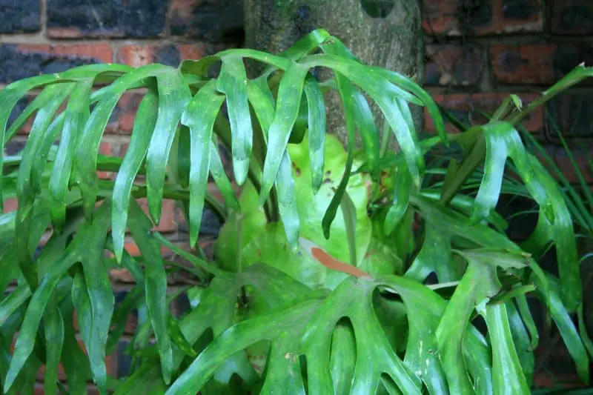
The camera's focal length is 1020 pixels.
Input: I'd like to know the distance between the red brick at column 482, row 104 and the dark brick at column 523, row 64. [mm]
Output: 110 mm.
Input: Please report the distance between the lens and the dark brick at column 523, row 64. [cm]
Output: 198.1 cm.
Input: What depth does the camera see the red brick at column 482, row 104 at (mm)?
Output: 2011 mm.
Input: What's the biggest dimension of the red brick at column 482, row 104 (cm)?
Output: 23.1 cm.
